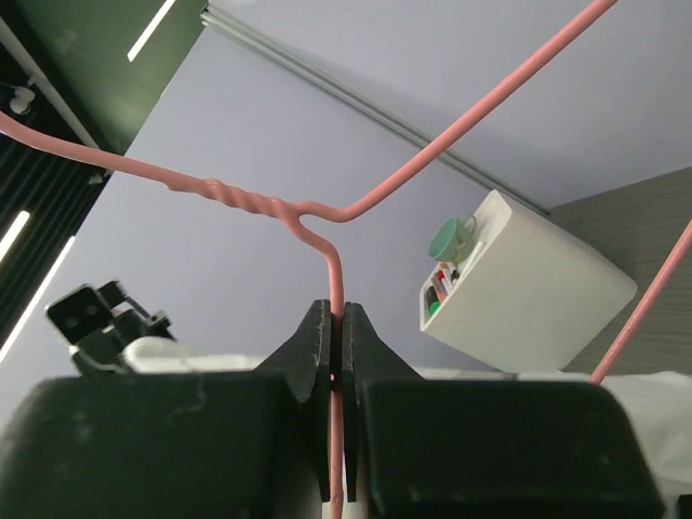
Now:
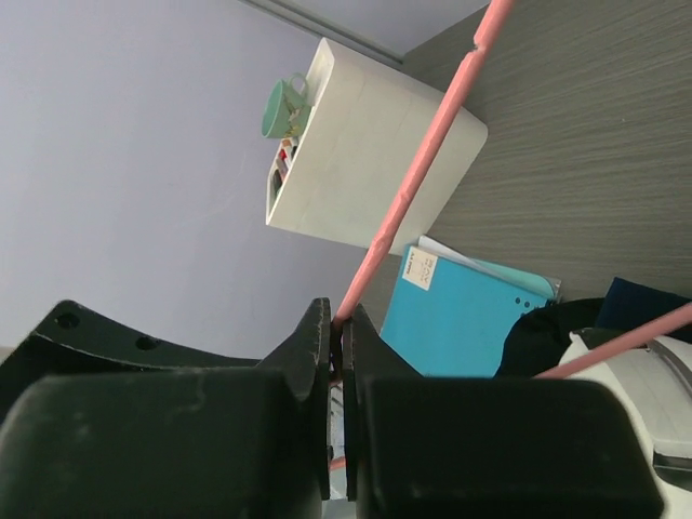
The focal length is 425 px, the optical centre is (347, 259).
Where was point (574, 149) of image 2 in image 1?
out of view
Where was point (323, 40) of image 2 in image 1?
[494, 191]
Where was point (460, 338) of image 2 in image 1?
hidden
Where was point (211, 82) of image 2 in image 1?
[389, 208]
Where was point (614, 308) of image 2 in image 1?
out of view
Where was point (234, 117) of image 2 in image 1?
[400, 237]
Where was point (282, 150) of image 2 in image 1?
[440, 271]
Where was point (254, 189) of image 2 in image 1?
[405, 299]
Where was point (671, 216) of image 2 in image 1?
out of view
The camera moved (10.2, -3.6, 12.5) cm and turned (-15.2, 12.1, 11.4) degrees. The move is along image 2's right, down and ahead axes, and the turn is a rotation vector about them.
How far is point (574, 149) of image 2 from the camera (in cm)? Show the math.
Same point in image 1: out of view, so can't triangulate
Depth by eye ≈ 53.0 cm
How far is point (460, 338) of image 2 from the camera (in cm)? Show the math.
Same point in image 1: hidden, so can't triangulate
Depth by eye ≈ 61.1 cm
